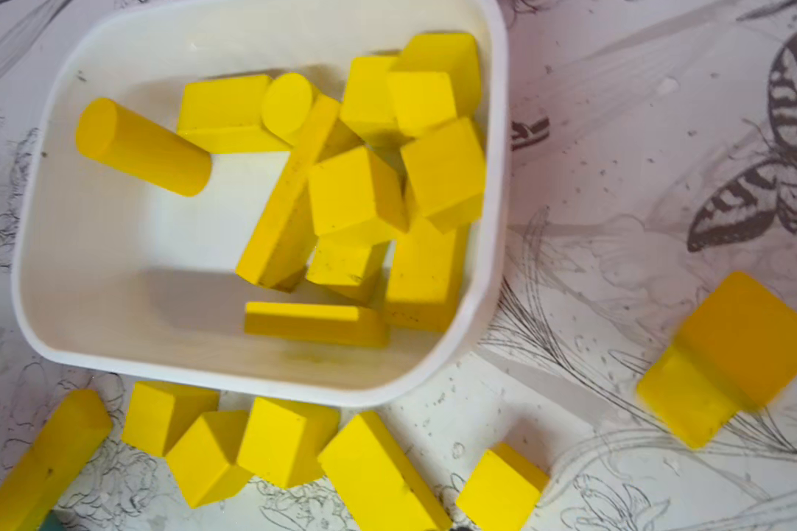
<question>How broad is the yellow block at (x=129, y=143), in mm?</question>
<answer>28 mm.</answer>
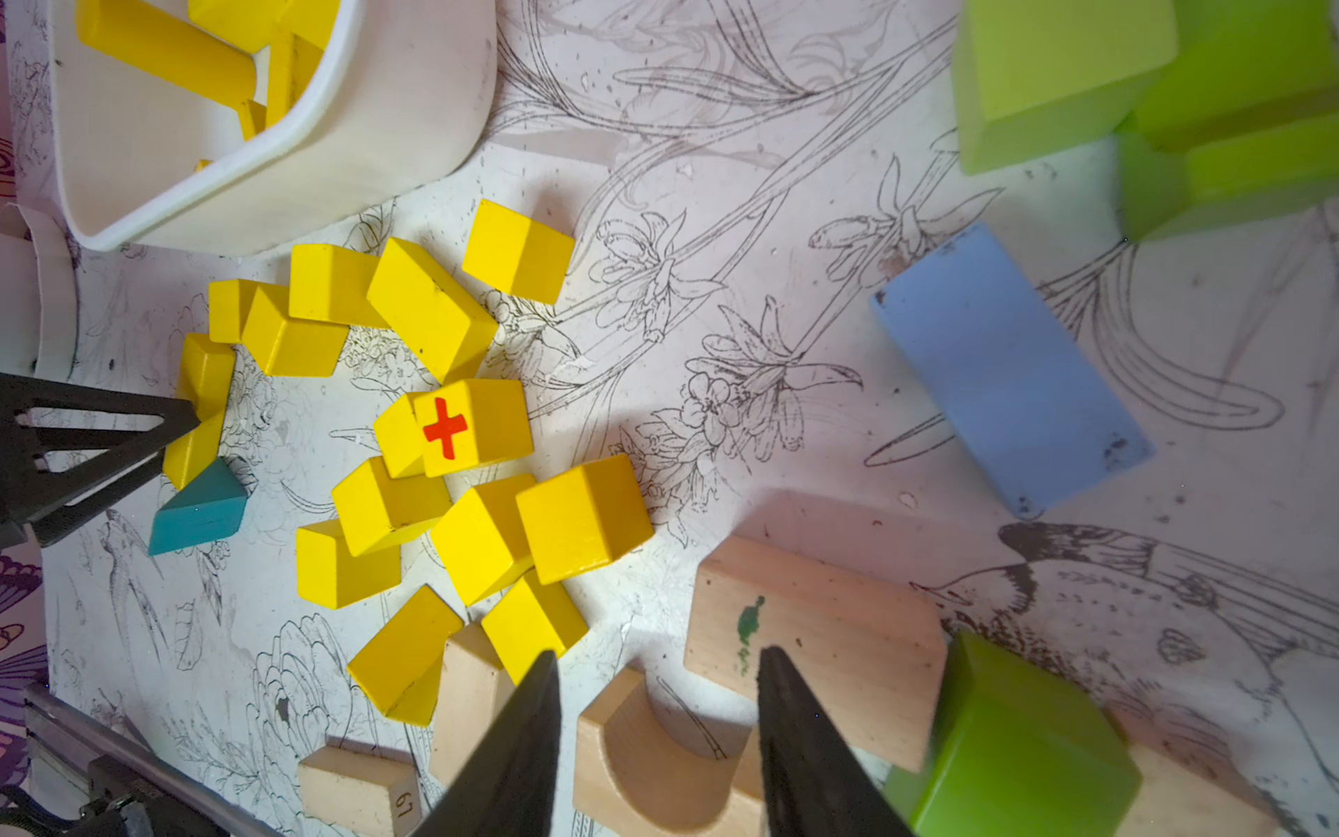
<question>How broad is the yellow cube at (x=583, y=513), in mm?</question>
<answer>39 mm.</answer>
